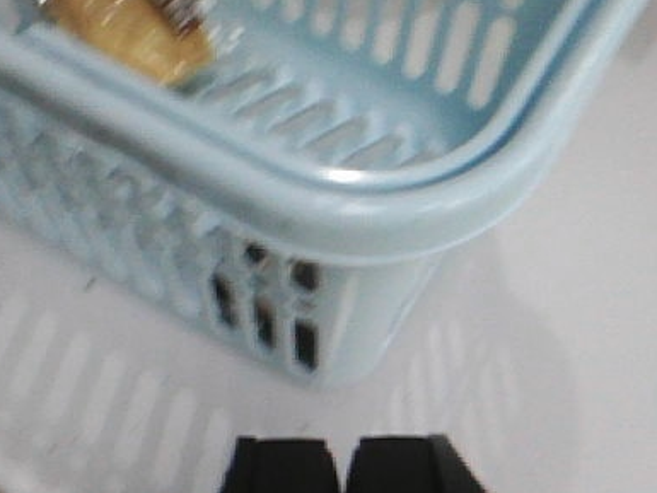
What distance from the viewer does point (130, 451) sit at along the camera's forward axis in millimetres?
366

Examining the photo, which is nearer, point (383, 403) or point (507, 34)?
point (383, 403)

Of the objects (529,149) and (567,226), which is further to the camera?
(567,226)

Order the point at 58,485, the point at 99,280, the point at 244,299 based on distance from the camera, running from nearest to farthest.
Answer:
the point at 244,299 → the point at 58,485 → the point at 99,280

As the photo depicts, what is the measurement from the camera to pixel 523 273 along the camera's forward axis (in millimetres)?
419

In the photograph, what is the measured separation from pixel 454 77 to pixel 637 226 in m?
0.122

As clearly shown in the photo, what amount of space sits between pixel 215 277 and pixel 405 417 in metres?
0.113

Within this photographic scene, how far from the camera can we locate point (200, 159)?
0.708ft

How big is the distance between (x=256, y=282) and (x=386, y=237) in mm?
105

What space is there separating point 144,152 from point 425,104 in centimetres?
26.0

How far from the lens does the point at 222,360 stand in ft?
1.279

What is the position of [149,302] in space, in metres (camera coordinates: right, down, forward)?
(-0.084, 0.027, 0.395)

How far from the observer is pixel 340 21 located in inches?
17.56

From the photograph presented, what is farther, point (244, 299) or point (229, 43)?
point (229, 43)

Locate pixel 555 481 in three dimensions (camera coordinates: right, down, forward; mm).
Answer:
(99, 103, 364)

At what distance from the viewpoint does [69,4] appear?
1.334ft

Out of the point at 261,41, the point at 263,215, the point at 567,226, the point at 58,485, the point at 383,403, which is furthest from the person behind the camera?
the point at 261,41

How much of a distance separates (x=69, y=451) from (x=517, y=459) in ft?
0.645

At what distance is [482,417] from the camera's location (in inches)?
14.92

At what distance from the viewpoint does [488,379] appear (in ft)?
1.275

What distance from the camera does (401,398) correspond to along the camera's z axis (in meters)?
0.382

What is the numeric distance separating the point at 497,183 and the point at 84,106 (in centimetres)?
11.0

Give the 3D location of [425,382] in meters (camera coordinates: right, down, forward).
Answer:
(0.045, 0.063, 0.387)
